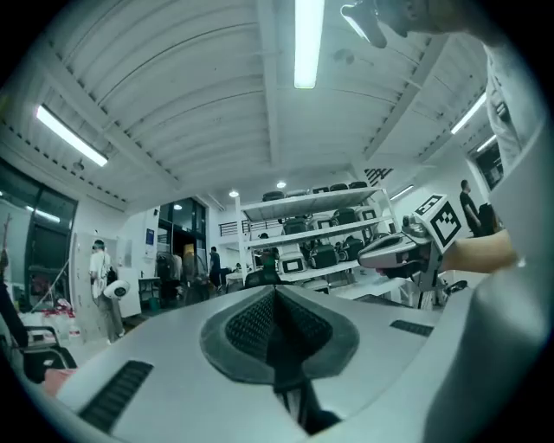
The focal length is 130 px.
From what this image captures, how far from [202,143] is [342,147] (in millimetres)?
2350

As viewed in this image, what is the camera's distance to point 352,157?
2.161 meters

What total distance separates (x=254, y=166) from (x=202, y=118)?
1128 mm

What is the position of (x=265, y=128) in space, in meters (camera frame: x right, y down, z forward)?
(-0.103, -1.300, 1.568)

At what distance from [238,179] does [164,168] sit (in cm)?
136.3

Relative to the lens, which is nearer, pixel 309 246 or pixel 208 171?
pixel 309 246

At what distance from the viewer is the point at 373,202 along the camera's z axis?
5.647 feet

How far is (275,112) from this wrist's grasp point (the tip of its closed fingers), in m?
1.676

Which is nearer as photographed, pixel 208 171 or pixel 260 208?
pixel 260 208

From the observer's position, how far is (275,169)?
213.9 centimetres

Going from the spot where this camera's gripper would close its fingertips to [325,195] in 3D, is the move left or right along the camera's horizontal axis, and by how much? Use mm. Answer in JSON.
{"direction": "right", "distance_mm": 621}

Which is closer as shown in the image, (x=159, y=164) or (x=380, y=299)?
(x=380, y=299)

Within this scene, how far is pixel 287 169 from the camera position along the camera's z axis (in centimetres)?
214.0

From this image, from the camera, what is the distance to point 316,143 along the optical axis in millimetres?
1930

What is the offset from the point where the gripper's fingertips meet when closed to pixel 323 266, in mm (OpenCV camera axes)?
(563, 440, 1270)

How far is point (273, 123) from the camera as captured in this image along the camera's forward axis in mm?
1334

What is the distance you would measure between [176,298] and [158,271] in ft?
3.131

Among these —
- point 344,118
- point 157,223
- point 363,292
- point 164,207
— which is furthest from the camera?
point 164,207

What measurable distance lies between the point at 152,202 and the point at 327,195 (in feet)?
11.084

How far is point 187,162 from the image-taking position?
6.006 feet

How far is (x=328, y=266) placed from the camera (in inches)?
53.76

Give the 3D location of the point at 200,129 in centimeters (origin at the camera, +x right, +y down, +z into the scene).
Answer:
(-94.6, -122.3, 136.3)

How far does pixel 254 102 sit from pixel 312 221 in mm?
1630

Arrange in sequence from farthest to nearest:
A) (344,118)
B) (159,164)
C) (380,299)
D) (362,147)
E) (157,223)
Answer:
1. (157,223)
2. (362,147)
3. (159,164)
4. (344,118)
5. (380,299)

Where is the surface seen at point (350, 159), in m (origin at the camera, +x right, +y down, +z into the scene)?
(1.480, -1.209, 2.143)

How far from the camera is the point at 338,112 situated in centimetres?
136.8

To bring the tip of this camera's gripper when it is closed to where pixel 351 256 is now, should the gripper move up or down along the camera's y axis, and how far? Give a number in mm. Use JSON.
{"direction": "down", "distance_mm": 348}
